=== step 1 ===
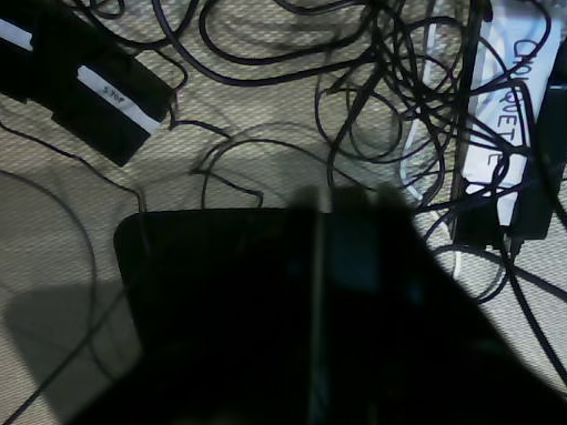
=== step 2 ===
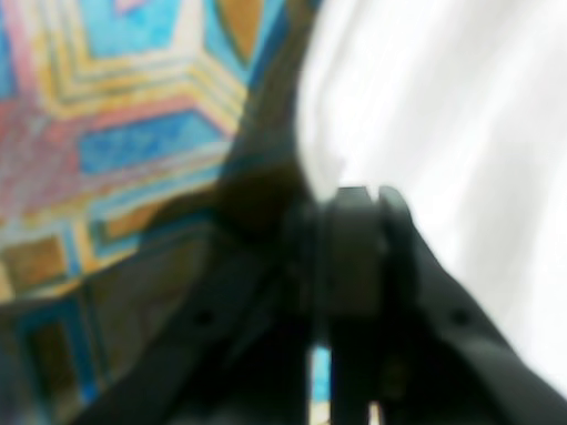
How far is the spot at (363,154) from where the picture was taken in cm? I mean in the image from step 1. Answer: 63.8
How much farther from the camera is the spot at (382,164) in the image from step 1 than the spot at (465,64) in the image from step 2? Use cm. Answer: 50.8
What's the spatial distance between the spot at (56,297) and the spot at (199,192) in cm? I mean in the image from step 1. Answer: 24.6
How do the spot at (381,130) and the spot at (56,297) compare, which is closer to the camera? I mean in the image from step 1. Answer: spot at (381,130)
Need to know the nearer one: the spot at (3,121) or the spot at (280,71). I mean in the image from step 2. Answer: spot at (3,121)
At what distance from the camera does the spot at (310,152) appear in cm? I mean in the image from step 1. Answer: 64.9
